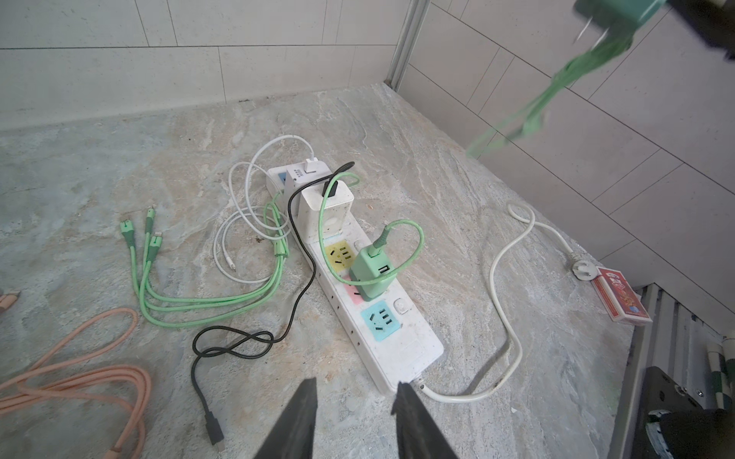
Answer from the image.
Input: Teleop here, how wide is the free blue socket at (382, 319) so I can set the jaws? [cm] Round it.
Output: 3 cm
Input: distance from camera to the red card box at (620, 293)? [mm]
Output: Approximately 430 mm.
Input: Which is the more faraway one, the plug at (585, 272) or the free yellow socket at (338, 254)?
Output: I think the plug.
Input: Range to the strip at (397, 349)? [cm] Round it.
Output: I'd say 26 cm.
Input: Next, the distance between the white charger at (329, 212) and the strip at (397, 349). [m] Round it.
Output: approx 0.15 m
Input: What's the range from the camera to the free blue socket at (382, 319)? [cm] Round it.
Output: About 28 cm from the camera.
